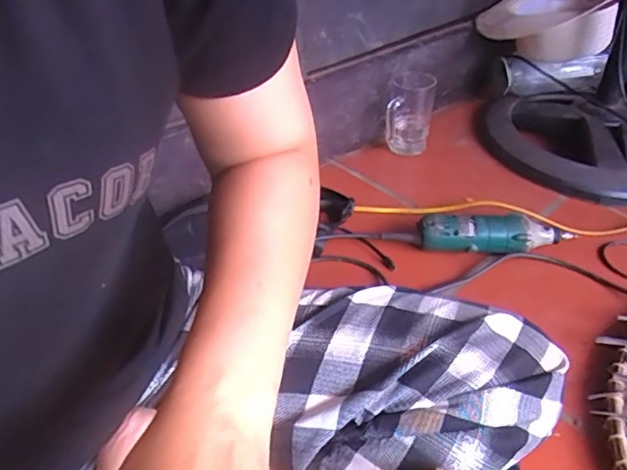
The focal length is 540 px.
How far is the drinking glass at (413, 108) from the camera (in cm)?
92.7
